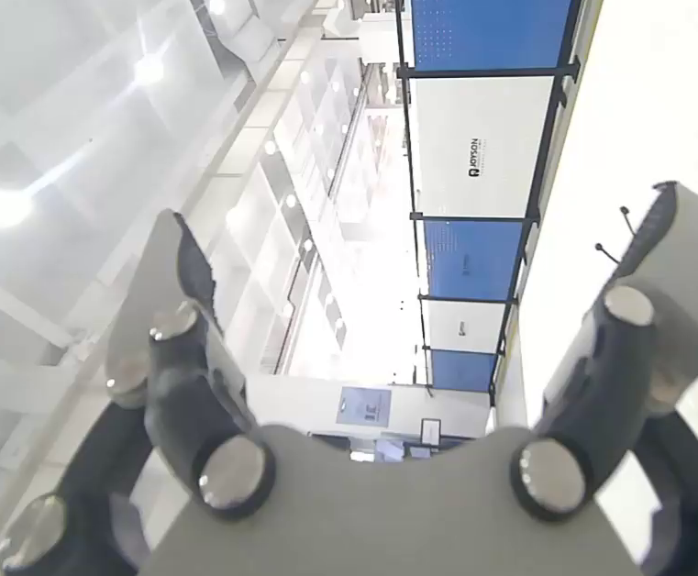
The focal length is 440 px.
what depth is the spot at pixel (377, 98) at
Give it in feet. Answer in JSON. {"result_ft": 26.8}
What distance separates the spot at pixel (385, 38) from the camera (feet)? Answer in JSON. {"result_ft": 25.5}
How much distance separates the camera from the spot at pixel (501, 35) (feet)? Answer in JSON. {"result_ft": 6.5}
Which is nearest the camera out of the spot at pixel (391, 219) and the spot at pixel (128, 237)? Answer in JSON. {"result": "spot at pixel (128, 237)"}
